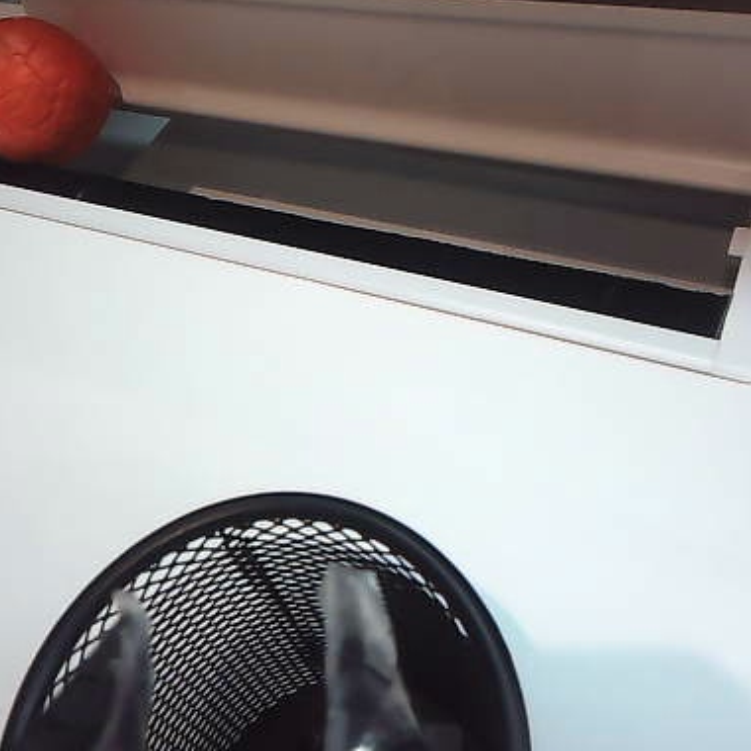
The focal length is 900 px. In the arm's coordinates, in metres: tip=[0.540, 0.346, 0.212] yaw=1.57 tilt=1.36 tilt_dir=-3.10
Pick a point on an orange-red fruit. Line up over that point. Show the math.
Orange-red fruit: at (32, 87)
Going straight down, the gripper lands: below the image
Gap right in the image ~ -0.163 m
Gap up in the image ~ 0.326 m
Image right, in the arm's axes = (cos(yaw), sin(yaw)) = (cos(1.57), sin(1.57)) = (0.001, 1.000)
Image up, in the arm's axes = (-sin(yaw), cos(yaw)) = (-1.000, 0.001)
Move = gap right * image right + gap up * image up = -0.163 * (0.001, 1.000) + 0.326 * (-1.000, 0.001) = (-0.326, -0.163) m
Target = tip + move = (0.540, 0.346) + (-0.326, -0.163) = (0.214, 0.183) m
Distance to move = sqrt((-0.326)**2 + (-0.163)**2) = 0.364 m
Lined up already (within 0.02 m)? 0.364 >= 0.02, so no
